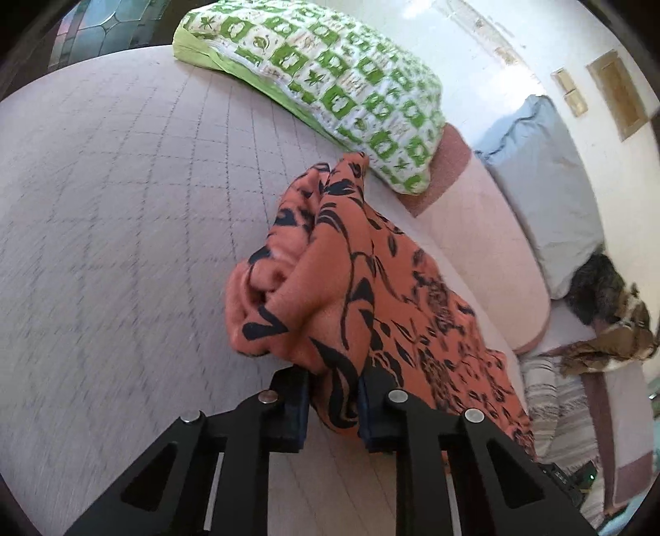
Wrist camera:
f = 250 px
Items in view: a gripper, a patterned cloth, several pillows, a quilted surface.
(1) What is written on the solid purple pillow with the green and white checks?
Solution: That pillow is not purple; it is green and white.
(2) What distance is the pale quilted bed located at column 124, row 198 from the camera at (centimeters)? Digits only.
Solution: 11.6
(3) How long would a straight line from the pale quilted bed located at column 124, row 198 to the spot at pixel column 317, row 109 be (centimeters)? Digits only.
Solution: 27.2
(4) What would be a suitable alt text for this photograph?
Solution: A two-jawed black gripper reaches towards a patterned fabric item on a quilted surface with pillows nearby.
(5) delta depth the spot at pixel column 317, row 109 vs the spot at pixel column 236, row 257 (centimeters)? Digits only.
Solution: 12.4
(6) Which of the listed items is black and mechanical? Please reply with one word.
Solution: Gripper
